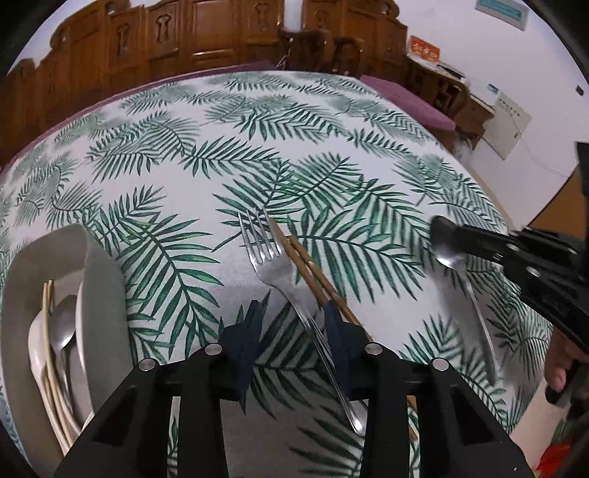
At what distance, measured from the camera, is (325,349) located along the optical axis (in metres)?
0.136

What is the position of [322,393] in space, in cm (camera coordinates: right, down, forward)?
(1.8, 8.9, 12.1)

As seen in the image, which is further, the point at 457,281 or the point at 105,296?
the point at 457,281

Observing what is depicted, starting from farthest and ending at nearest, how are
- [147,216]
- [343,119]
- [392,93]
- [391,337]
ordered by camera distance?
[392,93]
[343,119]
[147,216]
[391,337]

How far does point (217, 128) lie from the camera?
256 millimetres

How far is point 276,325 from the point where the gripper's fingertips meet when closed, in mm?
21

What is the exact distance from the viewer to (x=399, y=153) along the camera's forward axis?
0.921 feet

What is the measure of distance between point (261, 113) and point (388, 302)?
0.983 feet

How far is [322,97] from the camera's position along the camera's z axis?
0.360m

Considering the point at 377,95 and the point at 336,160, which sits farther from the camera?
the point at 377,95

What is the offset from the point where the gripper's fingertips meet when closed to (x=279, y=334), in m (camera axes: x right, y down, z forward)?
(-0.009, 0.019, 0.008)

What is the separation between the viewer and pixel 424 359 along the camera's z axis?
13.7 centimetres

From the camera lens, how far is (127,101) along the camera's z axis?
324 millimetres

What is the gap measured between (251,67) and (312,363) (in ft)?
3.744

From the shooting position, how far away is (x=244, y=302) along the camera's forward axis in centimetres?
14.6

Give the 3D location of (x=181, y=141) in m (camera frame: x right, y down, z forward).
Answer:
(-0.142, -0.137, 0.235)

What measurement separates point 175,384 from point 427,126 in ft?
3.581

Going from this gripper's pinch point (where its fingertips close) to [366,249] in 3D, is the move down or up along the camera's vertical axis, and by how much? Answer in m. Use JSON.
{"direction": "up", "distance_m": 0.036}

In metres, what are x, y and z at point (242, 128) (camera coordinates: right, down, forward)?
(-0.068, -0.160, 0.260)

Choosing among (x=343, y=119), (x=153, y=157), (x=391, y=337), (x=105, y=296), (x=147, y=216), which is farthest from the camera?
(x=343, y=119)

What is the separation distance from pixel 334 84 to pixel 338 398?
58.1cm

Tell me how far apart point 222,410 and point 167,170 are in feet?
0.746

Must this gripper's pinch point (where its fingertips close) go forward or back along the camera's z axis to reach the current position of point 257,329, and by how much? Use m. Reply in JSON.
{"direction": "back", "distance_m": 0.021}

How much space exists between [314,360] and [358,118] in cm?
36.2

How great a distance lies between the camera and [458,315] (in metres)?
0.159

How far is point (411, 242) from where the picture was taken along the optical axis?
19.4 cm

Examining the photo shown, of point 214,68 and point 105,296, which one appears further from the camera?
point 214,68
